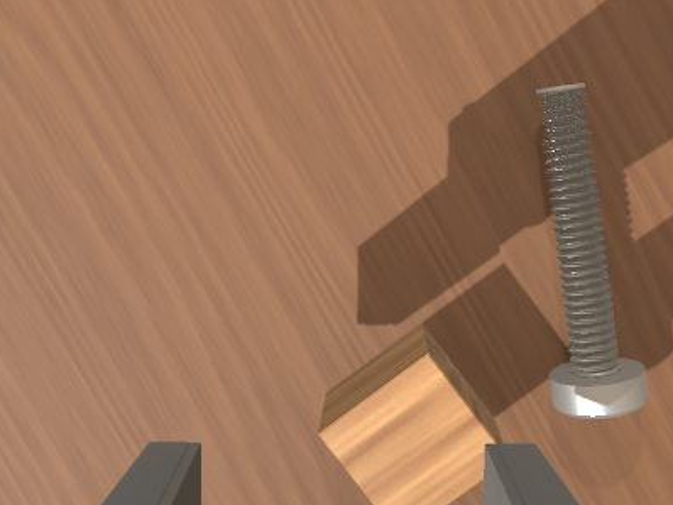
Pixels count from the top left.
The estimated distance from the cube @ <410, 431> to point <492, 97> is 84 millimetres.
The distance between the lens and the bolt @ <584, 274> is 204 millimetres.
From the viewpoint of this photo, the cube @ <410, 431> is 197 millimetres away.
